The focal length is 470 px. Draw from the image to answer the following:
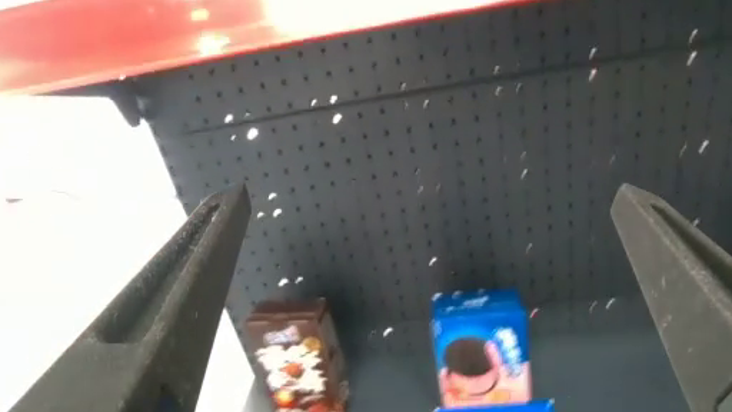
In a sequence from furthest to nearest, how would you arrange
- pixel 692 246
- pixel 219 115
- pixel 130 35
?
1. pixel 219 115
2. pixel 130 35
3. pixel 692 246

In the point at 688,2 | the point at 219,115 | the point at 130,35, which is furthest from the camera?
the point at 219,115

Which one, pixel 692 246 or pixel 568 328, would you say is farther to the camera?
pixel 568 328

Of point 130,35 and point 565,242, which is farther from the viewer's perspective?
point 565,242

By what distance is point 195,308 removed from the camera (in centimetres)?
9.2

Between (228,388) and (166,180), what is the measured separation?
30.3cm

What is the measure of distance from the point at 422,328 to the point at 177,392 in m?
0.591

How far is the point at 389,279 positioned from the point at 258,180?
0.701 ft

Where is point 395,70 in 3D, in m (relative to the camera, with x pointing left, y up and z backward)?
(-0.033, 0.146, -0.513)

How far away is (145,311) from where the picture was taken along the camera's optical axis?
0.282ft

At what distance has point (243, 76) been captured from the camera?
538 millimetres

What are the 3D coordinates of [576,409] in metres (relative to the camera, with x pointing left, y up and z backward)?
(-0.240, -0.232, -0.505)

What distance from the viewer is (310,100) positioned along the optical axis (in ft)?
1.769

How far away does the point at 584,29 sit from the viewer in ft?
1.557

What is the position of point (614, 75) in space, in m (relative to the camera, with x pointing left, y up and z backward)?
(-0.266, 0.140, -0.489)

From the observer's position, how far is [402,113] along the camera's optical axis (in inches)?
20.88

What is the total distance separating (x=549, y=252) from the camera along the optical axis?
58.7 cm

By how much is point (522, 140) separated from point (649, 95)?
0.466ft

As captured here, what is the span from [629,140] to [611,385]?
0.943 feet

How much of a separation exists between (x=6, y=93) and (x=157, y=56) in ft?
0.243

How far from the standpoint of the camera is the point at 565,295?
1.999 ft

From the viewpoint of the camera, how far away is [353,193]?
57.8cm

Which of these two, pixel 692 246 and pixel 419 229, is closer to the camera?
pixel 692 246
